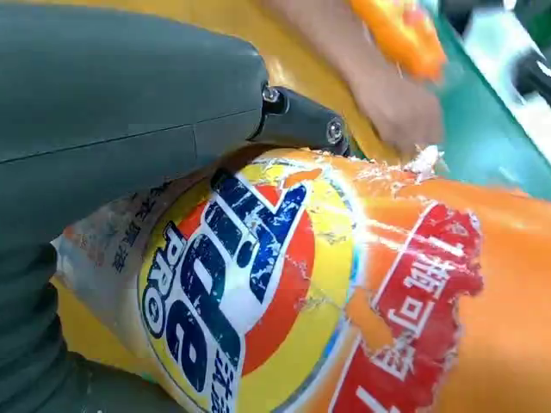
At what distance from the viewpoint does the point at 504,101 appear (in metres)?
0.694

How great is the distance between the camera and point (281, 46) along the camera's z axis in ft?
1.248

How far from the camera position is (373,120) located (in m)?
0.411

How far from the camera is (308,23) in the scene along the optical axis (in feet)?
1.307

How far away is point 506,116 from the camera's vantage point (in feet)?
2.186
